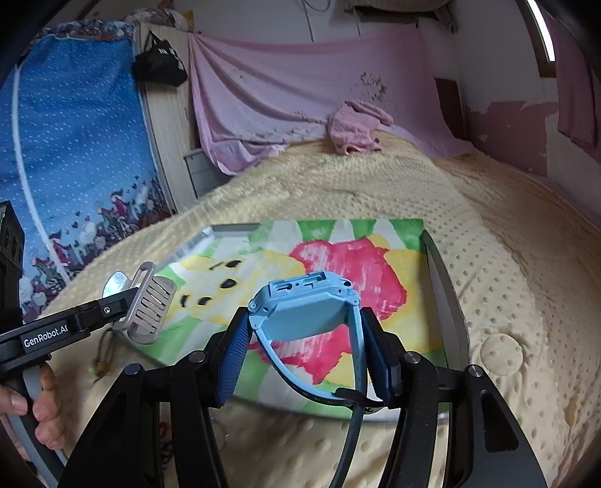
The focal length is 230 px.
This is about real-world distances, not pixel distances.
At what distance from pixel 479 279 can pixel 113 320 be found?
1.187 ft

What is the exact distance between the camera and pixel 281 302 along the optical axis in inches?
4.06

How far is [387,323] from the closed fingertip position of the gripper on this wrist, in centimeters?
11.2

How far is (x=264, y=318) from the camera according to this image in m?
0.103

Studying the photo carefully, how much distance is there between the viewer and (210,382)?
65 mm

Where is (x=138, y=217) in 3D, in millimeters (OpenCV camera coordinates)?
(-776, -170, 887)

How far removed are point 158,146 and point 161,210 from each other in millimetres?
396

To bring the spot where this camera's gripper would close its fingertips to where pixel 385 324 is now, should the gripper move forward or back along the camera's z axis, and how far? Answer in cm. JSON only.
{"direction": "forward", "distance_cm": 7.1}

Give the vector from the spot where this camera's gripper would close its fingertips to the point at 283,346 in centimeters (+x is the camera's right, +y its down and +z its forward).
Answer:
(-1.8, 4.5, 6.2)

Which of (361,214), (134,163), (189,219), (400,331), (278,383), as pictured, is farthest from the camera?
(134,163)

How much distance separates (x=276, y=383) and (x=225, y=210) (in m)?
0.393

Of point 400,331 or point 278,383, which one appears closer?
point 278,383

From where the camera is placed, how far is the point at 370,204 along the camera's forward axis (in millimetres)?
436

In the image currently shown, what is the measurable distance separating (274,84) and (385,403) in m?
1.678

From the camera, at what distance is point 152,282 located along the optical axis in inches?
5.66

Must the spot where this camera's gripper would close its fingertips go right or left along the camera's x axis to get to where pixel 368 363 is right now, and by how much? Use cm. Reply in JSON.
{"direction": "right", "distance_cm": 2.6}

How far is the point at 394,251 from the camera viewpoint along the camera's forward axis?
0.914ft

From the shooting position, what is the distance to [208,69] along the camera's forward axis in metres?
1.152

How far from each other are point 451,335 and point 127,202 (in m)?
1.169

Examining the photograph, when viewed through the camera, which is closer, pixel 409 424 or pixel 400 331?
pixel 409 424

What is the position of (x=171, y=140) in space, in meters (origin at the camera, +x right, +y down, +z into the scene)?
(-0.810, -0.698, 1.143)

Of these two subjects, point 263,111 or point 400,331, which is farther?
point 263,111

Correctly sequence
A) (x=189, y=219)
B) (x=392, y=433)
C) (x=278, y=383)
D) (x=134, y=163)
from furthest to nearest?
1. (x=134, y=163)
2. (x=189, y=219)
3. (x=278, y=383)
4. (x=392, y=433)

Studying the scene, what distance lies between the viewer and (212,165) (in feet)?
4.190

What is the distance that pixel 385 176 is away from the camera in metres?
0.586

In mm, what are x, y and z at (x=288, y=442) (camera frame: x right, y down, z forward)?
(-9, 129, 118)

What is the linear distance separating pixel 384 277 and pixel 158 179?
132.2 cm
